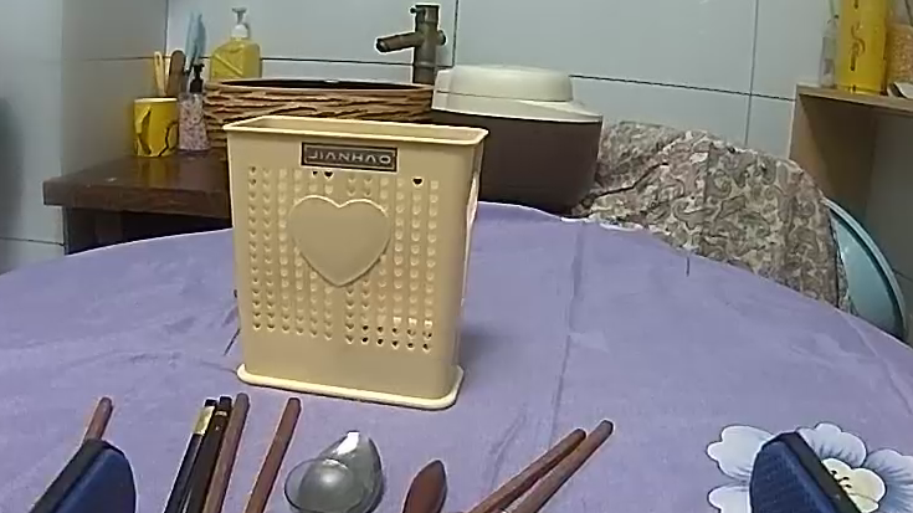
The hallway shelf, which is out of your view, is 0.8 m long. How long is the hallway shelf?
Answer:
0.8 m
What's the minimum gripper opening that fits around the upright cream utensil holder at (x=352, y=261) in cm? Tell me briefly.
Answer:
13.1 cm or so.
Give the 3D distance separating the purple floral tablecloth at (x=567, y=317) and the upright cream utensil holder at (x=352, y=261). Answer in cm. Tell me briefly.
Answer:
My estimate is 22.6 cm.
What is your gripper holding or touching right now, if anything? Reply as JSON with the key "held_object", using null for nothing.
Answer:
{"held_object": null}
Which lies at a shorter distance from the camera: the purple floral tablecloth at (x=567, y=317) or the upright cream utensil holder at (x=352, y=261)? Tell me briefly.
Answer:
The upright cream utensil holder, it seems.
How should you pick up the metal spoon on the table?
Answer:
Grip it gently by its handle rather than its smooth, rounded bowl.
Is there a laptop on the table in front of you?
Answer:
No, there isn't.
